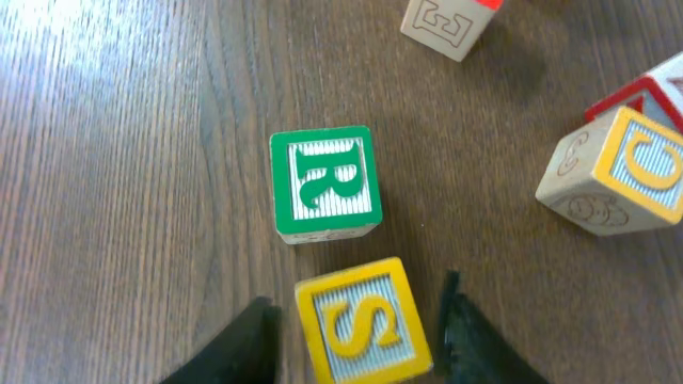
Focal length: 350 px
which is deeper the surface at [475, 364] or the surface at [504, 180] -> the surface at [504, 180]
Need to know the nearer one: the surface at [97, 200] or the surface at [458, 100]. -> the surface at [97, 200]
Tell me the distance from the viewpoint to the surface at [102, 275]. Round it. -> 0.12 m
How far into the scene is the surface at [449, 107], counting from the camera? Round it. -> 0.14 m
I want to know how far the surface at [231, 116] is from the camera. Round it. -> 0.14 m
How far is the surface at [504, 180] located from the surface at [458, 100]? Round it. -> 0.04 m
